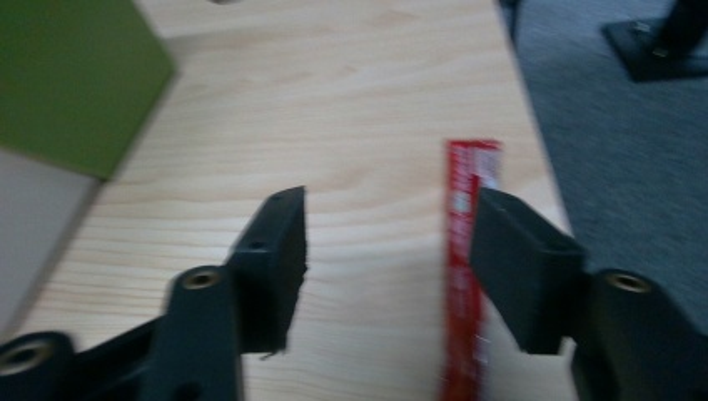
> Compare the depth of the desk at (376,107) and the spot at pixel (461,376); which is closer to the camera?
The spot at pixel (461,376) sits closer.
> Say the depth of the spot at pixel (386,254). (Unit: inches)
I'd estimate 6.6 inches.
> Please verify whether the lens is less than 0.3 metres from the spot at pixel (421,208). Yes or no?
yes
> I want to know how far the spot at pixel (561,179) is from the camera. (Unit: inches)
It's about 38.4 inches away.
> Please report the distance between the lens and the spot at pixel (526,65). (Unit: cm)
I'd estimate 129.0 centimetres.
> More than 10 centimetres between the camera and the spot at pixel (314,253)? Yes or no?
yes
